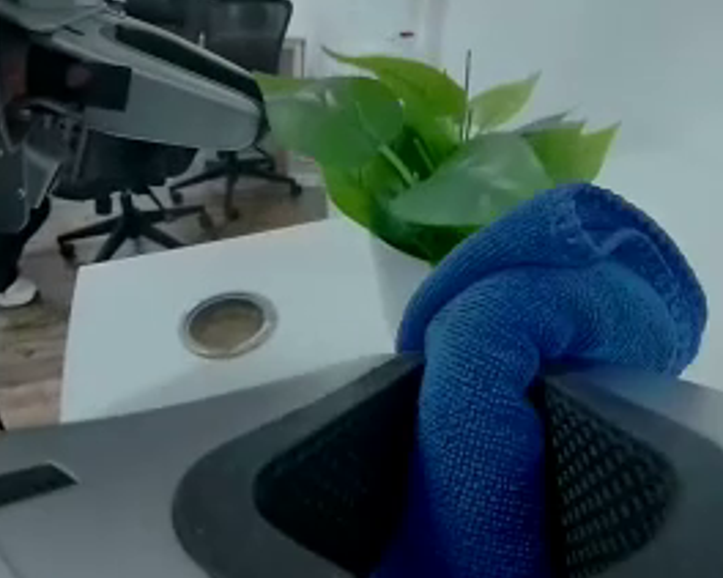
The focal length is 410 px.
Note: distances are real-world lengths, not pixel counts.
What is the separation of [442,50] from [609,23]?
2.159 ft

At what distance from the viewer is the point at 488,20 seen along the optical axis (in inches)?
37.20

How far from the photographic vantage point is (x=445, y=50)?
46.13 inches

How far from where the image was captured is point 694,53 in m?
0.49

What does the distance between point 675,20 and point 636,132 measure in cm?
24.3

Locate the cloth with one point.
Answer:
[532, 335]

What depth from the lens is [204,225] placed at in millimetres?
1936

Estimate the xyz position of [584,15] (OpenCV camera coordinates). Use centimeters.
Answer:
(46.6, -57.7, 67.0)

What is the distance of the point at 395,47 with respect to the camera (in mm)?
1211

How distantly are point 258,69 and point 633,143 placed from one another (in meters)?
1.83

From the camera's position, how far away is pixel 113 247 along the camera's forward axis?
5.224 feet

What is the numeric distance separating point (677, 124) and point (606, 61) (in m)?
0.22

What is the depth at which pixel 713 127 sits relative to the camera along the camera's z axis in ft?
1.69

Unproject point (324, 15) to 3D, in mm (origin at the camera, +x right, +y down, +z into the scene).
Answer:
(-296, -1519, 2086)

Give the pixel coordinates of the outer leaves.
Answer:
(486,179)

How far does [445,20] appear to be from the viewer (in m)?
1.12
